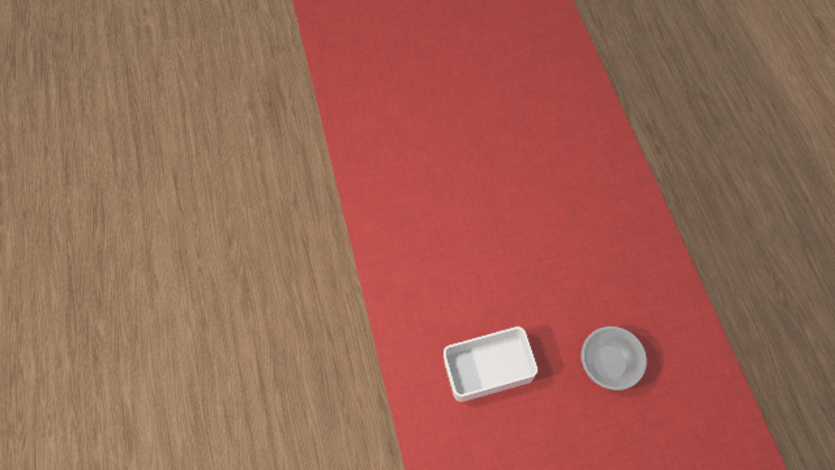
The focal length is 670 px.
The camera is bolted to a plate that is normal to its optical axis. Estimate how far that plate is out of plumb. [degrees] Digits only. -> 67
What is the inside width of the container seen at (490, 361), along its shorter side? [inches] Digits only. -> 3.2
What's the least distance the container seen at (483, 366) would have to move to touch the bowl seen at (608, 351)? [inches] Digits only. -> 3.1
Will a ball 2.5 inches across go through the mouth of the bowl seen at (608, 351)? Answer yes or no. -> yes
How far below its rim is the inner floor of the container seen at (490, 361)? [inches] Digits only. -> 2.2
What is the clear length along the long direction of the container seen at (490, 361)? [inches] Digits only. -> 5.5
